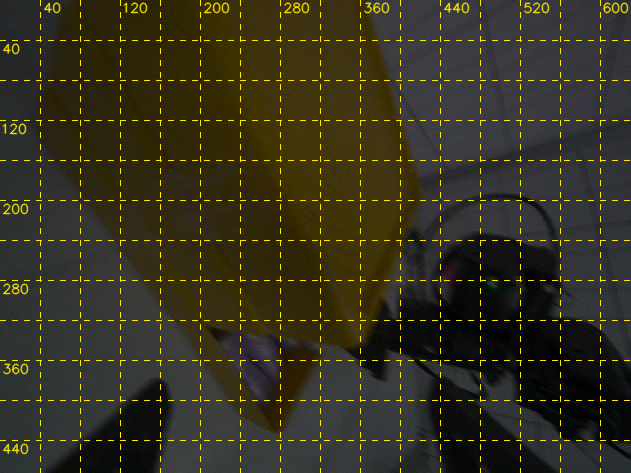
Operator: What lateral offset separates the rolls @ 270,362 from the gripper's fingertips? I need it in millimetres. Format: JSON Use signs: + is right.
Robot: {"right_mm": -26}
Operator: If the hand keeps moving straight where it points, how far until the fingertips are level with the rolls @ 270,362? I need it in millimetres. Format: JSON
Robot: {"value_mm": 166}
